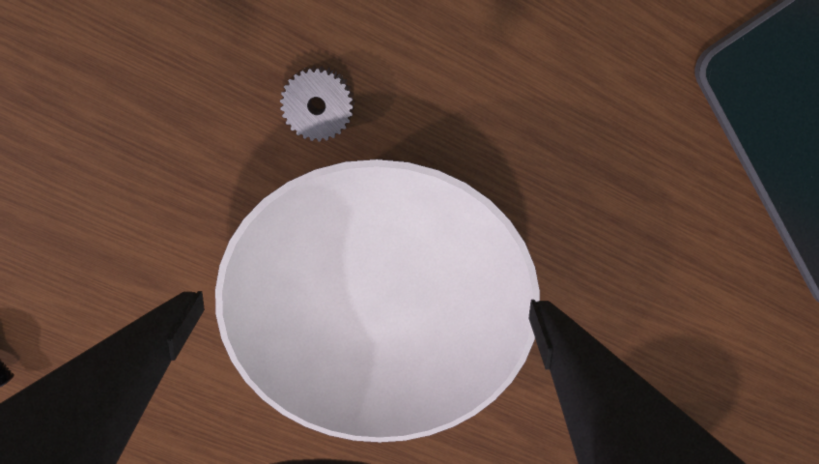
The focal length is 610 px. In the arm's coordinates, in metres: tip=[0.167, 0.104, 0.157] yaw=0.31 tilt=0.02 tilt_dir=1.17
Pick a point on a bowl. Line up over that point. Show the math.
Bowl: pixel (377, 301)
Where the gripper would land: (379, 183)
Error right in the picture ≈ -0.002 m
Error up in the picture ≈ -0.069 m
Picture right, in the arm's axes = (cos(yaw), sin(yaw)) = (cos(0.31), sin(0.31)) = (0.952, 0.305)
Picture up, in the arm's axes = (-sin(yaw), cos(yaw)) = (-0.305, 0.952)
Move = error right * picture right + error up * picture up = -0.002 * (0.952, 0.305) + (-0.069) * (-0.305, 0.952) = (0.019, -0.066) m
New position = tip + move = (0.167, 0.104) + (0.019, -0.066) = (0.186, 0.038) m
Length of the move = sqrt(0.019^2 + (-0.066)^2) = 0.069 m
Lined up before the move (within 0.02 m)? 0.069 >= 0.02, so no
